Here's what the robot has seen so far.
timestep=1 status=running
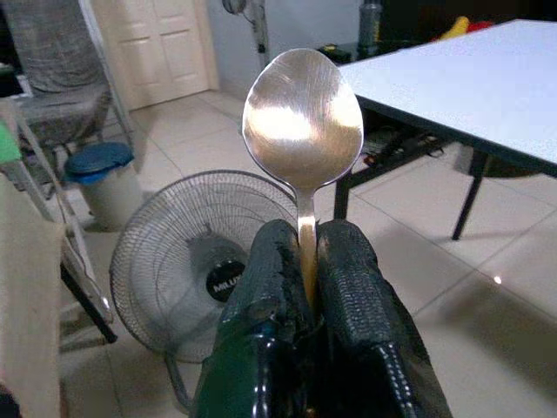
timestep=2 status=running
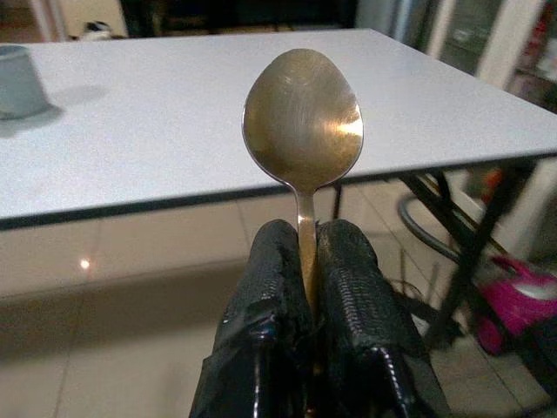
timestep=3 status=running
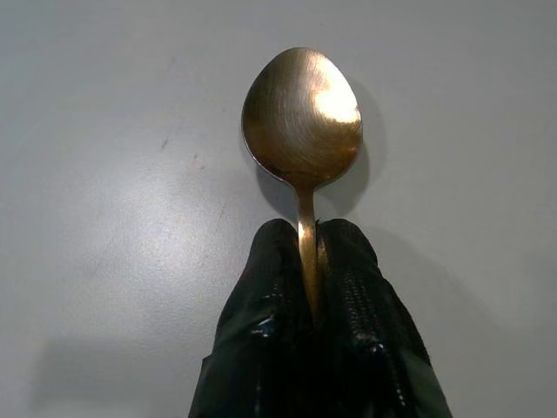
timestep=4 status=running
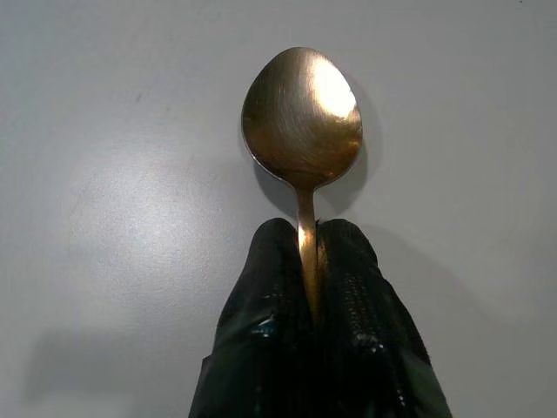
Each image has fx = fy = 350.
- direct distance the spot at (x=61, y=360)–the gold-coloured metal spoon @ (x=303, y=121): 10cm
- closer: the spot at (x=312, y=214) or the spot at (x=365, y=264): the spot at (x=365, y=264)
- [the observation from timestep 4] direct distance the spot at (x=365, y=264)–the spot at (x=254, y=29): 10cm
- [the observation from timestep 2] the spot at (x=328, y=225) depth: 10cm
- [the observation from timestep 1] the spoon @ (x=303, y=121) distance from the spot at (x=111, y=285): 69cm
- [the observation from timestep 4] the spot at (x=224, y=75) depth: 13cm
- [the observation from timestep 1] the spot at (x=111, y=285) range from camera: 69cm
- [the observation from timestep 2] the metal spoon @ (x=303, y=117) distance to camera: 12cm
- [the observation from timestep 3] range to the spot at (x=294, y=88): 11cm
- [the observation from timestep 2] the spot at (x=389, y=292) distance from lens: 7cm
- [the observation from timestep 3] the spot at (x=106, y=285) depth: 11cm
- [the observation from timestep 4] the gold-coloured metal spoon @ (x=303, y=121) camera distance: 11cm
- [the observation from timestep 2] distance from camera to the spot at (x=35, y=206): 32cm
